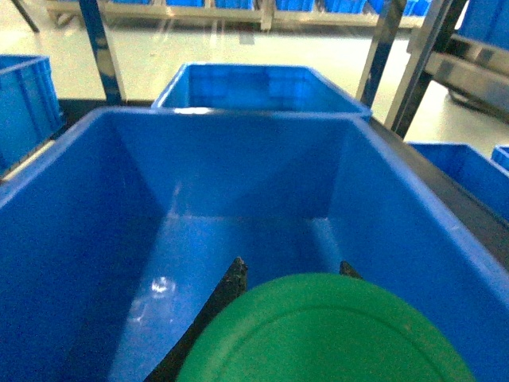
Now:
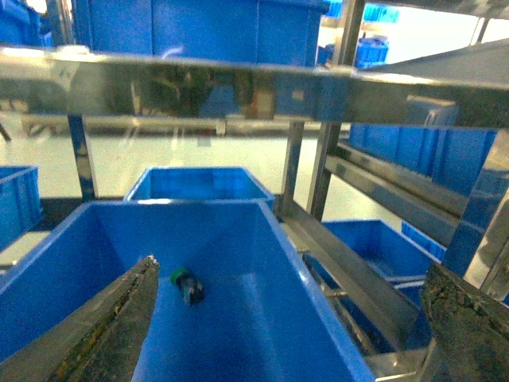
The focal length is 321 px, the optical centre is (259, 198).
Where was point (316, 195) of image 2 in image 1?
[404, 108]
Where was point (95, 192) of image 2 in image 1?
[121, 93]
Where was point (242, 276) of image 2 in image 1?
[313, 221]
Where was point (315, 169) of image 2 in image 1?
[407, 73]
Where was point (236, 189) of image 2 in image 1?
[297, 97]
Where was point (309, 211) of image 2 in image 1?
[389, 130]
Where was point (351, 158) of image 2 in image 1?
[472, 56]
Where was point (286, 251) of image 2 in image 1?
[438, 219]
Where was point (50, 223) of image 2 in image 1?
hidden
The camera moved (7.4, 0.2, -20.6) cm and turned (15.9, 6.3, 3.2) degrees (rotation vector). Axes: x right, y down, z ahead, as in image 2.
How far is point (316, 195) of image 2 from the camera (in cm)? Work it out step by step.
Match in image 1: (404, 108)
Lens distortion: small
Corrected for the turn = (404, 108) rotated by (-15.9, -6.3, -3.2) degrees = (356, 195)
Disparity in x = 356 − 316 = 40 px
Pixels from centre = 356 − 259 = 97 px
Depth = (focal length × move right − pixels from centre × move ahead) / disparity = (321 × 7.4 − 97 × (-20.6)) / 40 = (2375.4 − (-1998.2)) / 40 = 4373.6 / 40 = 109.3 cm
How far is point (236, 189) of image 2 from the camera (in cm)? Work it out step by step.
Match in image 1: (297, 97)
Lens distortion: small
Corrected for the turn = (297, 97) rotated by (-15.9, -6.3, -3.2) degrees = (257, 189)
Disparity in x = 257 − 236 = 21 px
Pixels from centre = 257 − 259 = -2 px
Depth = (focal length × move right − pixels from centre × move ahead) / disparity = (321 × 7.4 − (-2) × (-20.6)) / 21 = (2375.4 − 41.2) / 21 = 2334.2 / 21 = 111.2 cm
